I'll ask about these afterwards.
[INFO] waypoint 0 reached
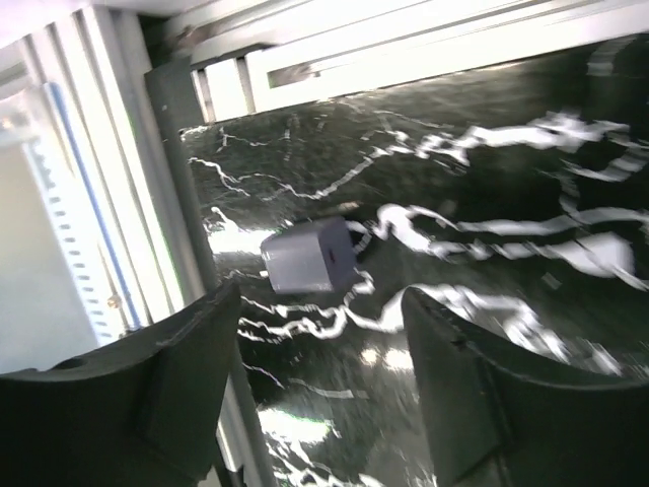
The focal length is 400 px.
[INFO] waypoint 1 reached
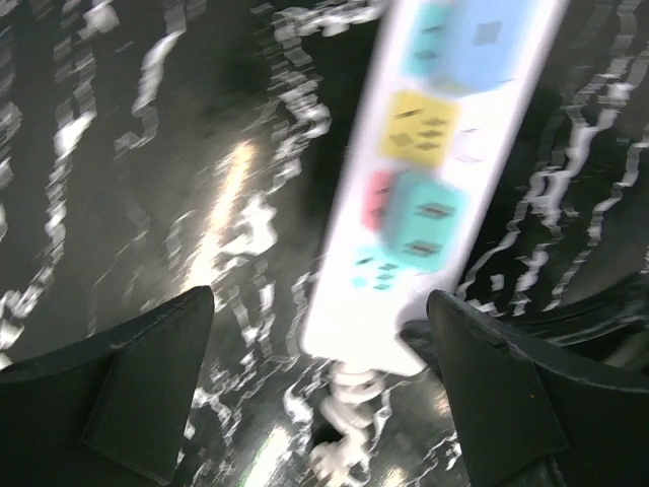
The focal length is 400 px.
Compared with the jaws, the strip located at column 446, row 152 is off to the right.
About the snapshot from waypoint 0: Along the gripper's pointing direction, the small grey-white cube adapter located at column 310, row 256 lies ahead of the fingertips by 0.03m.
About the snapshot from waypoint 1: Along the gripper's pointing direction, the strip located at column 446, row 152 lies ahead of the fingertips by 0.09m.
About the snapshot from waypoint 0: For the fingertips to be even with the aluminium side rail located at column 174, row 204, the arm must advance 0.10m.
